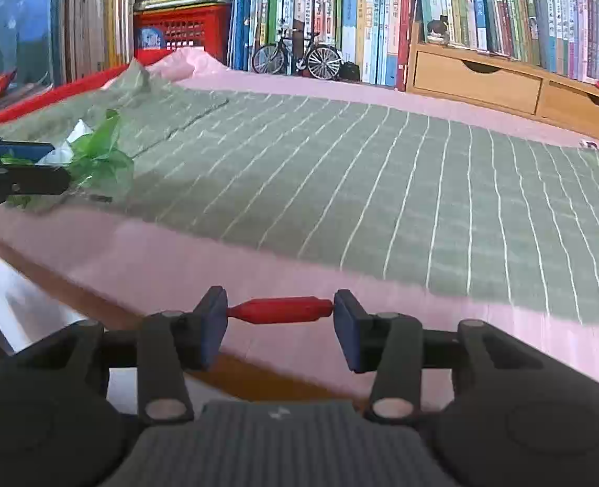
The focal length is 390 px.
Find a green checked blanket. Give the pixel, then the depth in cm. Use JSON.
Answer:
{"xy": [389, 183], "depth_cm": 34.9}

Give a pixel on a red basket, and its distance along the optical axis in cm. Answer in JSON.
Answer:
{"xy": [180, 29], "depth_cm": 68.1}

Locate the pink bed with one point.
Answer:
[494,314]

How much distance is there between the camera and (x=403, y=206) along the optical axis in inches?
12.59

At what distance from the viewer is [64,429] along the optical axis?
0.047 meters

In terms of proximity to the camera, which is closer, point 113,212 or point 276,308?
point 276,308

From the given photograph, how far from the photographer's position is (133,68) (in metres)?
0.541

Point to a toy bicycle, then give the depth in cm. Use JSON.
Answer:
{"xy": [298, 52], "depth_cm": 68.1}

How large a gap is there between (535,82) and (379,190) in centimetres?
45.6

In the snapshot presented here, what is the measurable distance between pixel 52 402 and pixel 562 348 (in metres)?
0.251

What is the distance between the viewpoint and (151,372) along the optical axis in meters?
0.067

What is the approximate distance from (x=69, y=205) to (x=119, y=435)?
315 mm

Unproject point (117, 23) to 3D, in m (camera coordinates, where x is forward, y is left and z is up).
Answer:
(0.637, 0.373, 0.445)

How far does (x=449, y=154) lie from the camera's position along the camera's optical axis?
1.333 feet

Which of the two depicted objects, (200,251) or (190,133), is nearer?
(200,251)

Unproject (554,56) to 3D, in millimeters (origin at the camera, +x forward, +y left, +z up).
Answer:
(511, -453, 309)

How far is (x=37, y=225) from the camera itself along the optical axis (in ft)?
0.910

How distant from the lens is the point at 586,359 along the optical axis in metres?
0.185

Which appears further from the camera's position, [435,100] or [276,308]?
[435,100]

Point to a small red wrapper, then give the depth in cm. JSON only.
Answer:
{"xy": [282, 310], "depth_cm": 13.7}

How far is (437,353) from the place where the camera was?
88mm

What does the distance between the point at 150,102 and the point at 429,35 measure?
48.0cm
